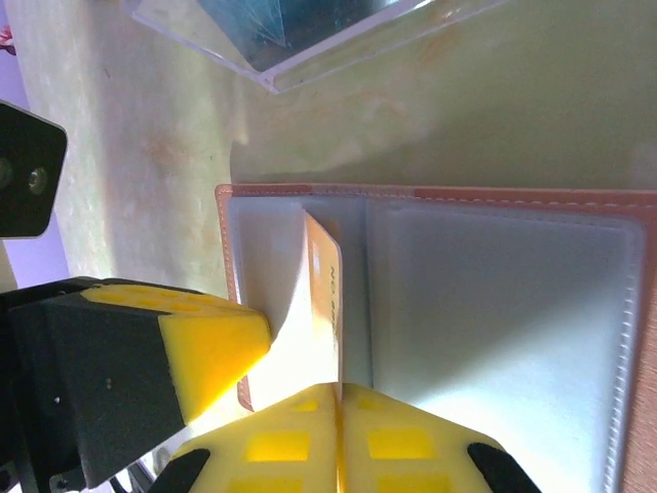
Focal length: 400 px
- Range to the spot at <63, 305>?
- 115 mm
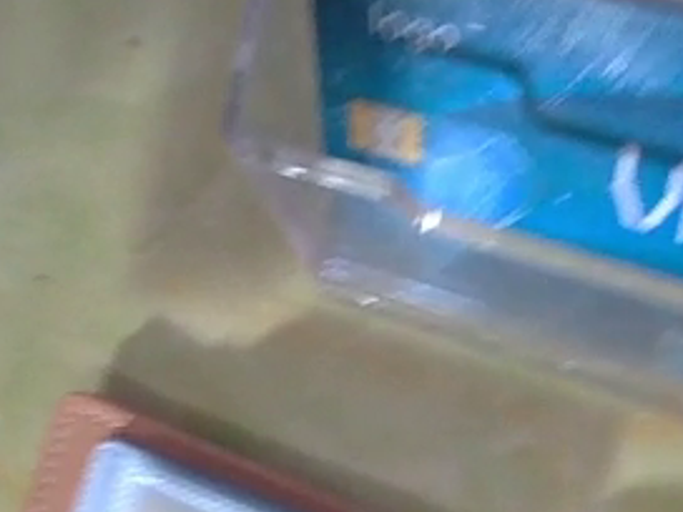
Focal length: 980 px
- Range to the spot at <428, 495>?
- 161 mm
